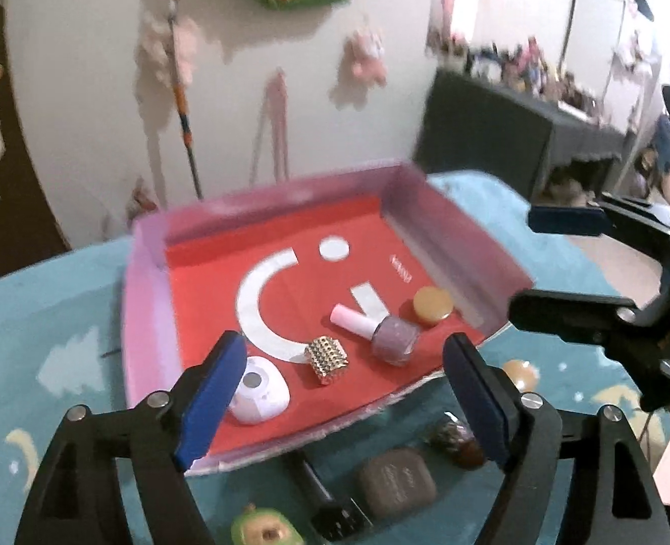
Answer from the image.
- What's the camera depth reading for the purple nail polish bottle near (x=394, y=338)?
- roughly 248 millimetres
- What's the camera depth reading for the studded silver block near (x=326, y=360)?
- roughly 226 millimetres
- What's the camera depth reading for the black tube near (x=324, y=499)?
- roughly 162 millimetres
